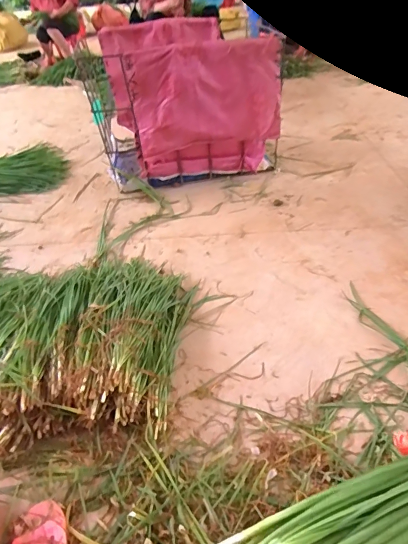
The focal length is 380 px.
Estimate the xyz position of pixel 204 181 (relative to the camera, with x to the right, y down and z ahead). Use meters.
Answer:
(0.001, -0.424, 1.789)

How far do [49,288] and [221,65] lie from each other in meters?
1.039

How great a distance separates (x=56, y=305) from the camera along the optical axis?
1.079m

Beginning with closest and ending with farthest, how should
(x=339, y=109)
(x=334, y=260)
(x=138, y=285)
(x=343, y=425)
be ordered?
(x=343, y=425)
(x=138, y=285)
(x=334, y=260)
(x=339, y=109)

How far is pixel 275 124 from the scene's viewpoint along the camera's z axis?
63.08 inches

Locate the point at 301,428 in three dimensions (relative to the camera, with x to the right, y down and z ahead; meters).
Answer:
(0.215, 0.346, 0.846)

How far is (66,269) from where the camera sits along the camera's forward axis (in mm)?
1330

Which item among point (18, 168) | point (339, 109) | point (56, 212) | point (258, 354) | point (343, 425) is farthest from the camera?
point (339, 109)

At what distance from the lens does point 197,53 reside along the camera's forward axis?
142.7 centimetres

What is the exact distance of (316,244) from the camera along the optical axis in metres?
1.353

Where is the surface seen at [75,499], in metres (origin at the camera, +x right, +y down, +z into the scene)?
(-0.260, 0.458, 0.771)

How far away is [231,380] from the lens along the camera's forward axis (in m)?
0.958

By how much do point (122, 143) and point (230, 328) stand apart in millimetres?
1479

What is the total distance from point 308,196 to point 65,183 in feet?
3.754

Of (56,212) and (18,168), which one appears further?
(18,168)

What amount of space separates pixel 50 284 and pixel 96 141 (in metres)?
1.254

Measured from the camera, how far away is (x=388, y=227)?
4.686 ft

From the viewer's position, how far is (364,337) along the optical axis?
1.029 metres

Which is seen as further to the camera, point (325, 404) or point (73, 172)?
point (73, 172)

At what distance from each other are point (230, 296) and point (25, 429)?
64.9cm

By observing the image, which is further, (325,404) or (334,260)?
(334,260)

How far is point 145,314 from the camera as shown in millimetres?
1020

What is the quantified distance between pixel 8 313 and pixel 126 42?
4.667ft
